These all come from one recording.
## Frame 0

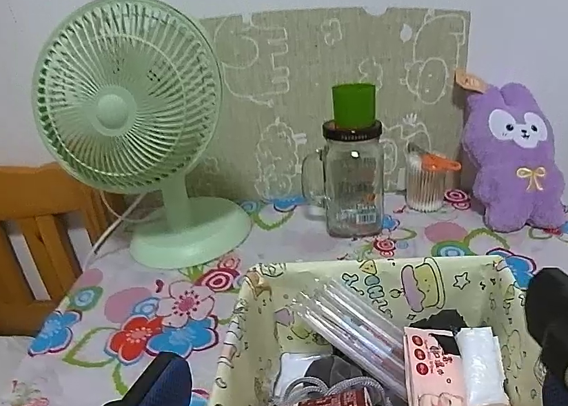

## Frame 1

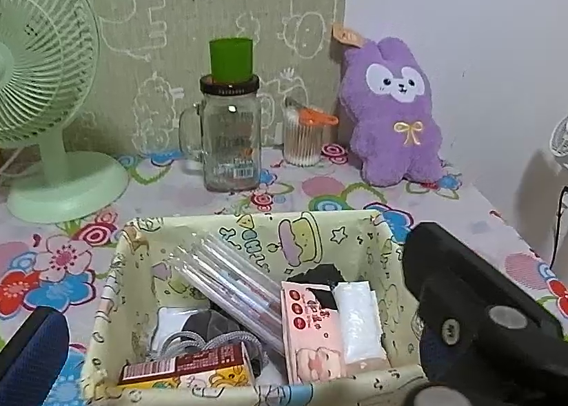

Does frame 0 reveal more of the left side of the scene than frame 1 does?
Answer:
Yes.
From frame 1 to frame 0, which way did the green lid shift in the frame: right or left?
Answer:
Right.
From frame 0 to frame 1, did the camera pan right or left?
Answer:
Right.
